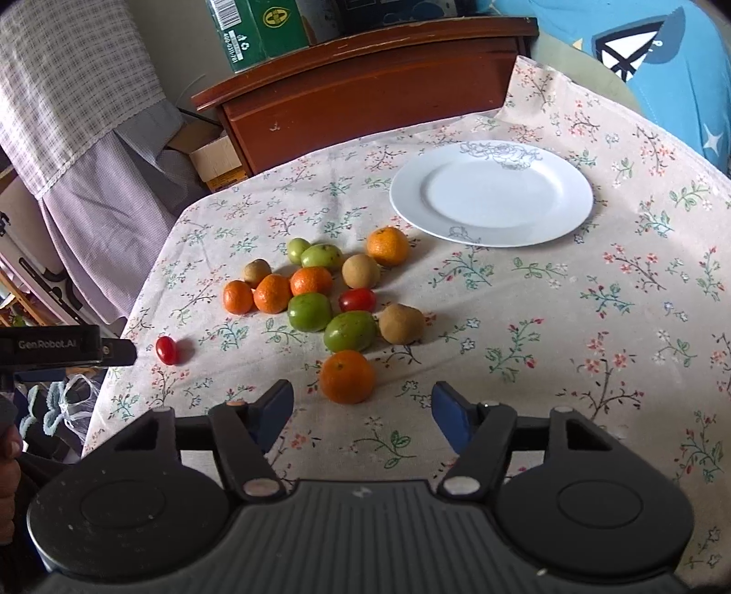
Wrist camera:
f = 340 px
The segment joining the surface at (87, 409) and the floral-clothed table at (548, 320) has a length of 75.3 cm.
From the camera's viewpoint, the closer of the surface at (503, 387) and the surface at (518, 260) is the surface at (503, 387).
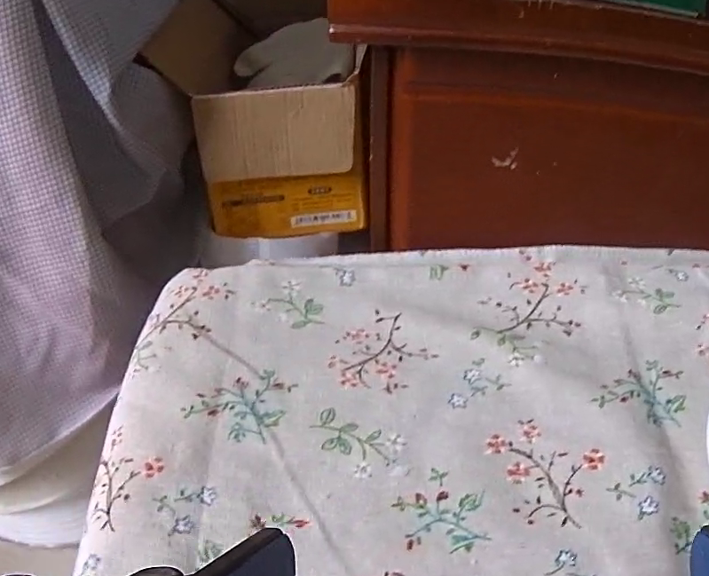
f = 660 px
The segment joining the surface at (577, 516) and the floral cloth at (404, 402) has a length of 10.0 cm.
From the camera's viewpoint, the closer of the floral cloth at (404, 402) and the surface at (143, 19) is the floral cloth at (404, 402).
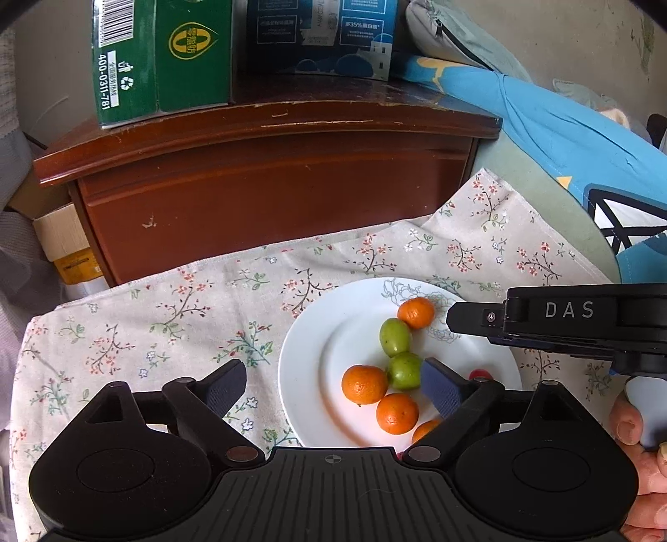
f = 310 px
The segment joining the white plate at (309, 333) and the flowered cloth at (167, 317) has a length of 13.7 cm.
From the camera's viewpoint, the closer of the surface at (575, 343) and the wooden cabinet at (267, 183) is the surface at (575, 343).
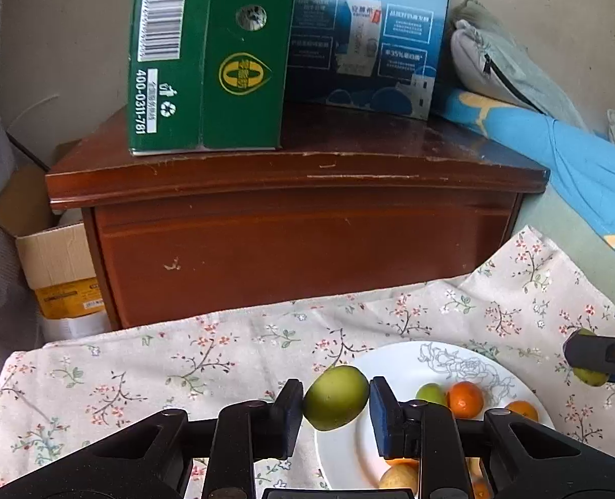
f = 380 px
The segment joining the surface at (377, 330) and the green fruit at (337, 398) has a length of 22.6 cm.
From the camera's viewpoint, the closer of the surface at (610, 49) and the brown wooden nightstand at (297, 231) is the brown wooden nightstand at (297, 231).
